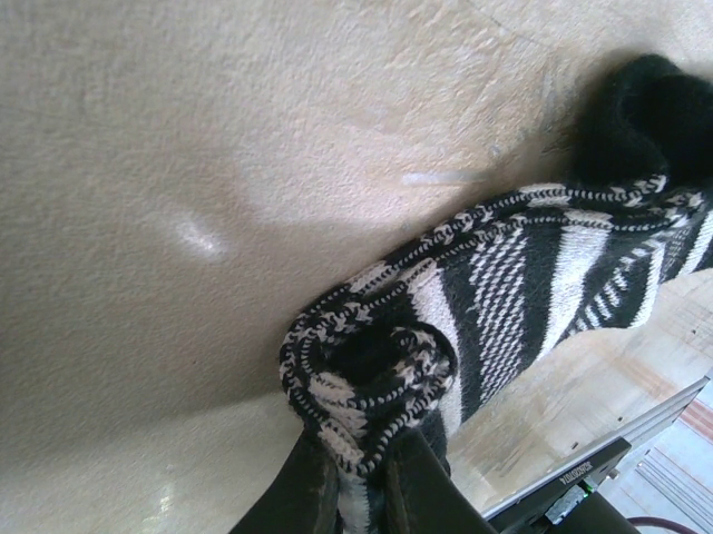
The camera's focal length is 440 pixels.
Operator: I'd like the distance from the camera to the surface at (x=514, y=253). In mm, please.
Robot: Around 97 mm.
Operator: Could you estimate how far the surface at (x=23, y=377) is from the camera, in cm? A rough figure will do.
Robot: Around 6 cm.
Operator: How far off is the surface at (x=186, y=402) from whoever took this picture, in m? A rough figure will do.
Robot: Around 0.09 m.
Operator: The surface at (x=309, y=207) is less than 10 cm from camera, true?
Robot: Yes.
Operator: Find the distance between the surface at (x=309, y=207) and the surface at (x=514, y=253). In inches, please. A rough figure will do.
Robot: Around 2 in.
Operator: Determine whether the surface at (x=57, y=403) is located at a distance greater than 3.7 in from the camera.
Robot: No.
